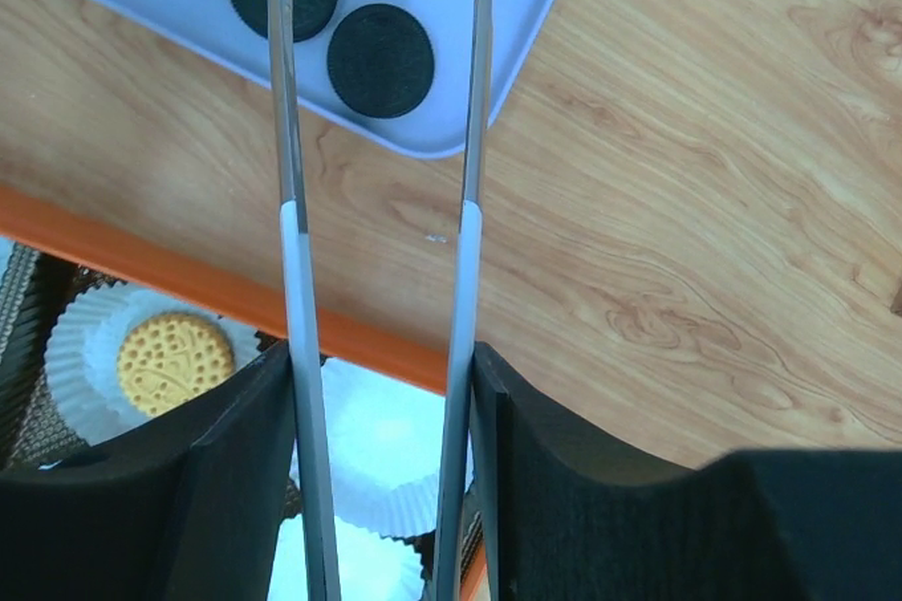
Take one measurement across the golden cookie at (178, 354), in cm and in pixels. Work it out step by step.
Physical span ≈ 4.9 cm
Edge pixels: (119, 384), (221, 333)
Apparent span = √((221 − 119)² + (384 − 333)²) = 114 px
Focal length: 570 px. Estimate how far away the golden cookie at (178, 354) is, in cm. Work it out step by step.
Distance from the camera = focal length × physical span / apparent span = 570 × 4.9 / 114 = 24.5 cm
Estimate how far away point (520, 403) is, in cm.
9.7
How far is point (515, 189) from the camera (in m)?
0.274
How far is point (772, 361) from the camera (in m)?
0.313
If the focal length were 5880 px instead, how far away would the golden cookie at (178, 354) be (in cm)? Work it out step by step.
Distance from the camera = focal length × physical span / apparent span = 5880 × 4.9 / 114 = 252.7 cm
